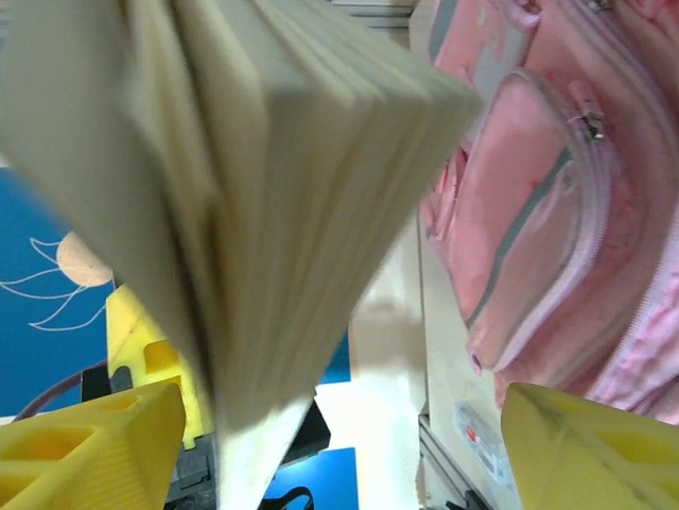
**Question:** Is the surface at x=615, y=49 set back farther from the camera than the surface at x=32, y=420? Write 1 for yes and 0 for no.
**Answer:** 1

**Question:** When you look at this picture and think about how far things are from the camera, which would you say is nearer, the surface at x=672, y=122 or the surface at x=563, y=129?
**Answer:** surface at x=672, y=122

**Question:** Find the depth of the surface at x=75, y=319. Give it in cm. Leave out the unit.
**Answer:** 69.4

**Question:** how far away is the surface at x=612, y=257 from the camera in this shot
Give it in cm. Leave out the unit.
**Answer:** 21.0

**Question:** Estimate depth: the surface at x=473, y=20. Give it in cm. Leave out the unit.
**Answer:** 34.6

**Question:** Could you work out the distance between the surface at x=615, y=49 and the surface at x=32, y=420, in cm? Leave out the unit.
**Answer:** 27.1

